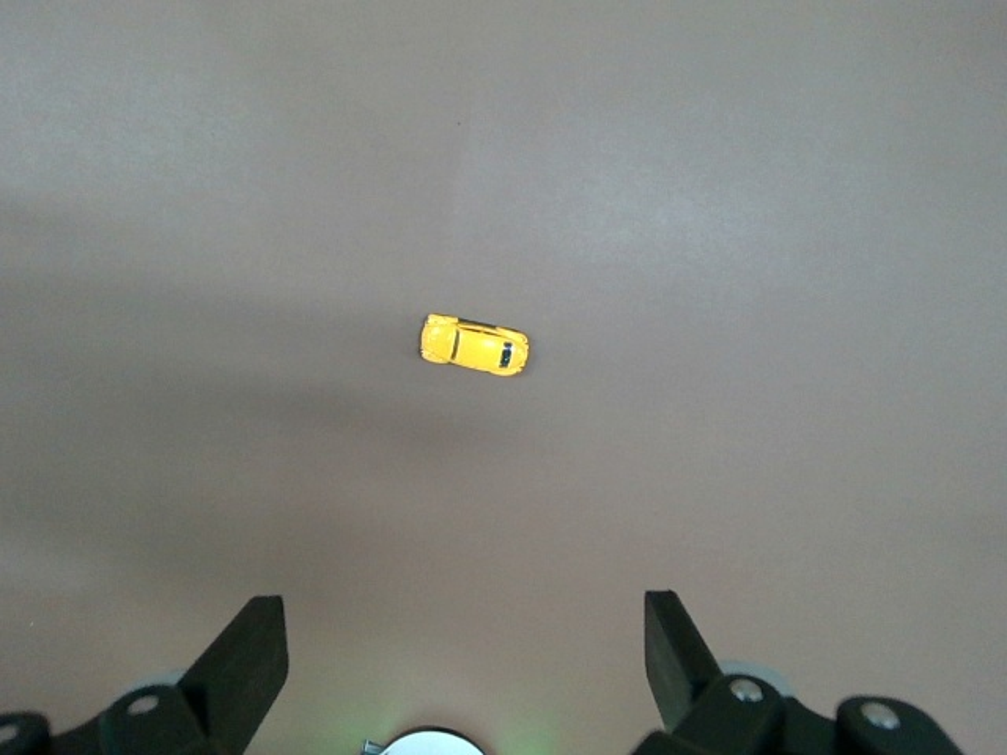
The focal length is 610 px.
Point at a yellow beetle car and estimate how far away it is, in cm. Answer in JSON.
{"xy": [494, 349], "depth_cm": 58.2}
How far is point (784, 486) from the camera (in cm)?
62.6
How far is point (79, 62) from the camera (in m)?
0.593
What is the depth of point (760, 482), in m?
0.627
